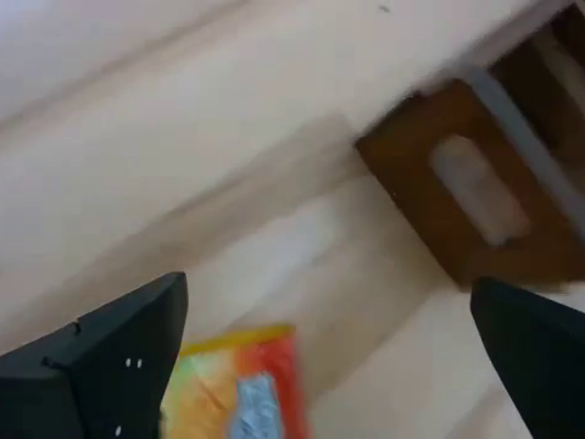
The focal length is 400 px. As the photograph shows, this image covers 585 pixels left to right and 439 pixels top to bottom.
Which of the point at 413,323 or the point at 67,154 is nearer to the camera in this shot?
the point at 67,154

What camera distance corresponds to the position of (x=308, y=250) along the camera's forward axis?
15.3 centimetres

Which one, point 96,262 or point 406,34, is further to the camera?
point 406,34

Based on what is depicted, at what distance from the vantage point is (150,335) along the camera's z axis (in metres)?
0.08

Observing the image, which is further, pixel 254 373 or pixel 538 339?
pixel 254 373

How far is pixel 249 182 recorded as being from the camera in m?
0.15

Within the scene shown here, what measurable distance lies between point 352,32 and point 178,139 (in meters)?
0.09

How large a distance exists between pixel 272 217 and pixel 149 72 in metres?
0.07

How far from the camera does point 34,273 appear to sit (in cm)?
12.9

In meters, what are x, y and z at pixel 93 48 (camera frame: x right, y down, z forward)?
(-0.072, -0.062, 0.144)

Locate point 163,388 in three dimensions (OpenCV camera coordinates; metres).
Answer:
(-0.030, 0.040, 0.093)

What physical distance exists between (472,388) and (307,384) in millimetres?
72

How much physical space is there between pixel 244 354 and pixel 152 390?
0.06 meters

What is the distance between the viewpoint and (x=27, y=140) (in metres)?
0.13

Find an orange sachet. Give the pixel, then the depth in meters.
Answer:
[241, 384], 0.138 meters

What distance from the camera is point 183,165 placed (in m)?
0.15

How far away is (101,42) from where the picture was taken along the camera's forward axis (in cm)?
14.5

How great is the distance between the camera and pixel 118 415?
73 millimetres
